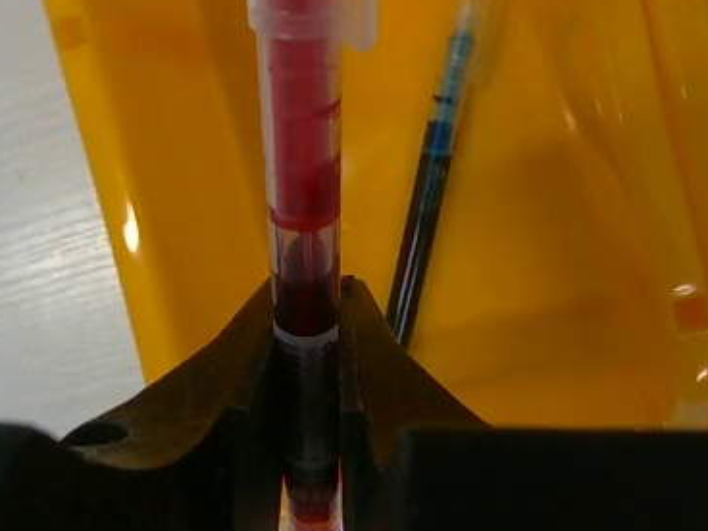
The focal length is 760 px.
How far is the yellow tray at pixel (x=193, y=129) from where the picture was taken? Roughly 19.7 centimetres.
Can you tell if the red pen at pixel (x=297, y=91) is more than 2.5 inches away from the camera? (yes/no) Yes.
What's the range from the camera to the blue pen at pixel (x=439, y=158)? Looks like 22.0 centimetres.
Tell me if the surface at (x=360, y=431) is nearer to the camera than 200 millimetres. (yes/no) Yes.
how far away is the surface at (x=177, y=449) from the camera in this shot Around 6.8 centimetres.
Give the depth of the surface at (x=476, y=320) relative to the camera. I'd estimate 23.5 centimetres.
